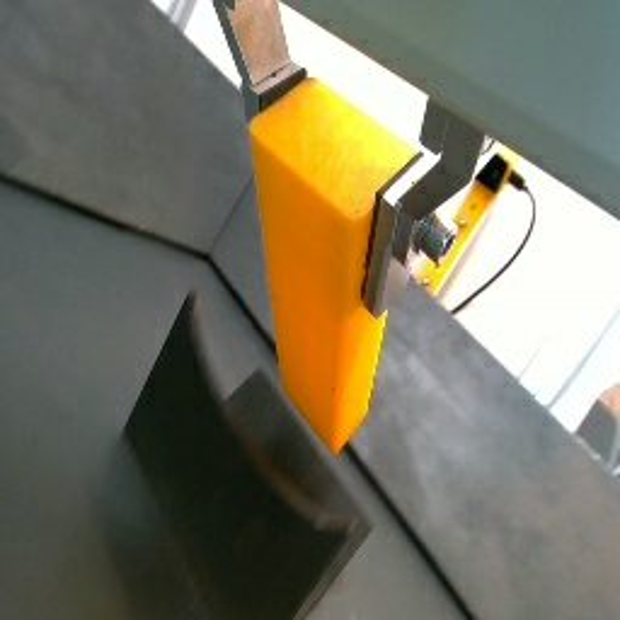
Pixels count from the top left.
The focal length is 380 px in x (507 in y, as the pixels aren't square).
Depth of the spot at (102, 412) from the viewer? 21.4 cm
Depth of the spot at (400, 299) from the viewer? 48.4 cm
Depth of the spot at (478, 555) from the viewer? 34.4 cm
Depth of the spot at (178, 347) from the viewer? 20.0 cm
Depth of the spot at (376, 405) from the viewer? 40.8 cm
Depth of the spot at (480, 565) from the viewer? 34.0 cm
